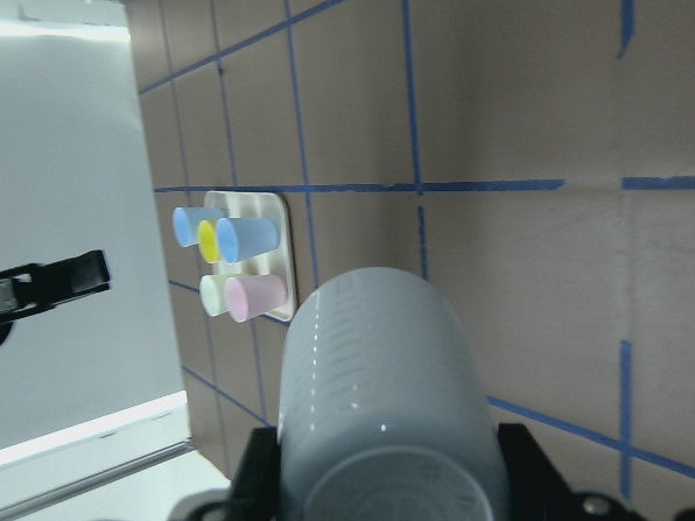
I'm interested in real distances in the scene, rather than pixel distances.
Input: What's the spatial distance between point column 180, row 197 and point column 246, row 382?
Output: Roughly 452 millimetres
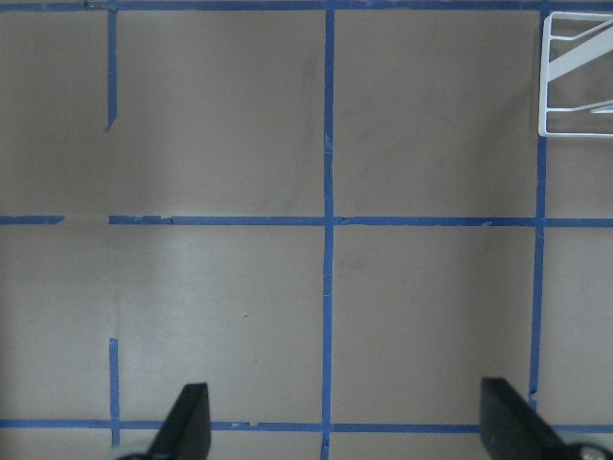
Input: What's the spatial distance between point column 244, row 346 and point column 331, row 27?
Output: Roughly 372 millimetres
